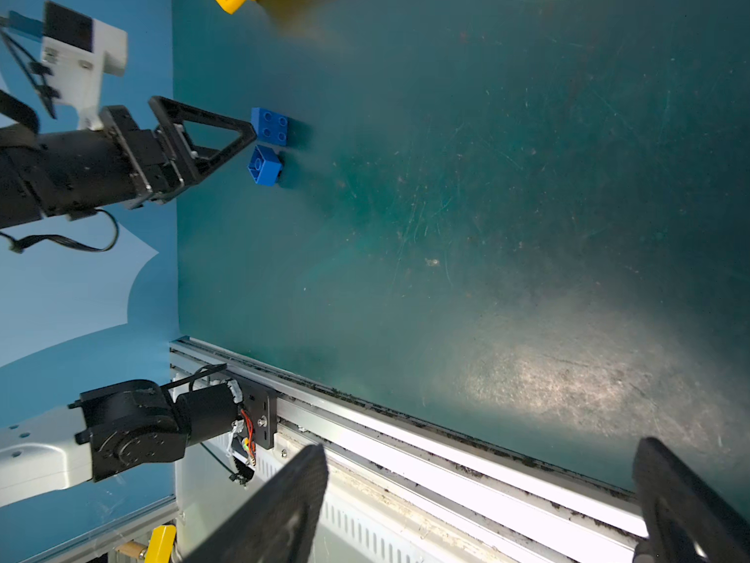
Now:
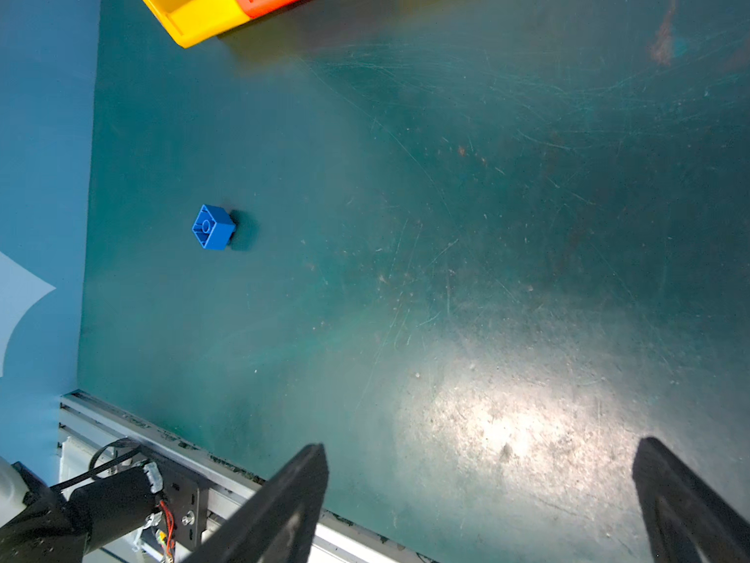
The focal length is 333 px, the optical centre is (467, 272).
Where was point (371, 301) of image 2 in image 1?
[392, 203]
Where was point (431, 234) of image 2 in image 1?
[440, 125]
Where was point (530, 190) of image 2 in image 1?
[528, 53]
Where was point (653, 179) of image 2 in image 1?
[652, 2]
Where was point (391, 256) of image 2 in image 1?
[407, 155]
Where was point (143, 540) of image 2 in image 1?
[233, 448]
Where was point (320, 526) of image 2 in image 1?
[363, 414]
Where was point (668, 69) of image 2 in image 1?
out of view
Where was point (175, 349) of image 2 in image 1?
[245, 284]
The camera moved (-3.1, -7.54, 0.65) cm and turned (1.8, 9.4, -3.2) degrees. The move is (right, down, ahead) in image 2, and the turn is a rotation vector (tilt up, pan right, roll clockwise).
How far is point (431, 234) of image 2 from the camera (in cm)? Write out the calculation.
In image 1: (440, 125)
Lens distortion: small, but non-square pixels can throw off triangulation
Depth by eye: about 25.3 cm
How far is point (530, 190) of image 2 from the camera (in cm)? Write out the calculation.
In image 1: (528, 53)
Lens distortion: small, but non-square pixels can throw off triangulation
Depth by eye: about 22.2 cm
